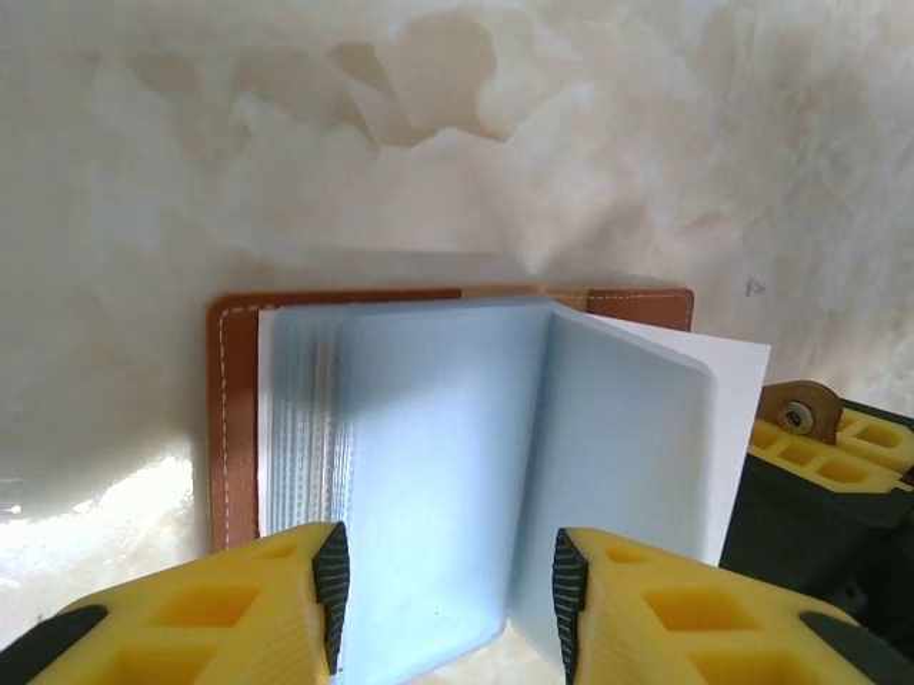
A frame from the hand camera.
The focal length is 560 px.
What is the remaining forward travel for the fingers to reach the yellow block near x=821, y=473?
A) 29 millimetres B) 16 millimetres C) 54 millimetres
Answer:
C
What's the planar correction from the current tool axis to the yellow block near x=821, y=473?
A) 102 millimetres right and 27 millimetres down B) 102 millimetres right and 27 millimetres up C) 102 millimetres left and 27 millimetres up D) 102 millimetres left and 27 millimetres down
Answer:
A
